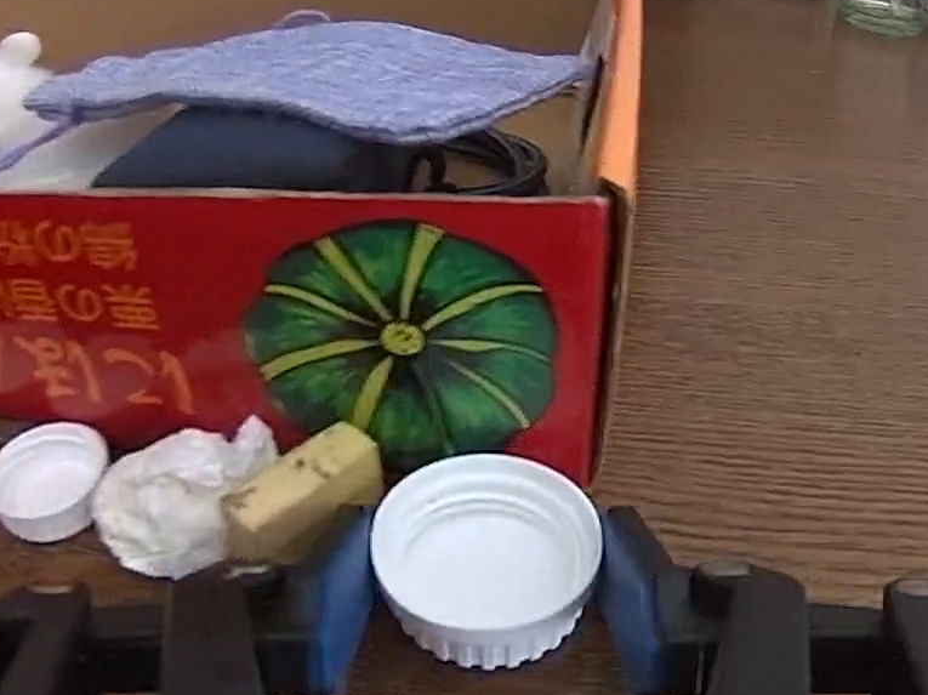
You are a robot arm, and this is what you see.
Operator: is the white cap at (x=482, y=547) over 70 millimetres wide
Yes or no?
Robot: no
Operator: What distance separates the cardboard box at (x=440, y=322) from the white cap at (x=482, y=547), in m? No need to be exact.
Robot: About 0.04 metres.
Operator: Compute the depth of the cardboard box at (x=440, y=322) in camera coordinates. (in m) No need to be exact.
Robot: That's 0.16 metres.
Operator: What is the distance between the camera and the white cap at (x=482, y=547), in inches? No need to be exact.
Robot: About 6 inches.
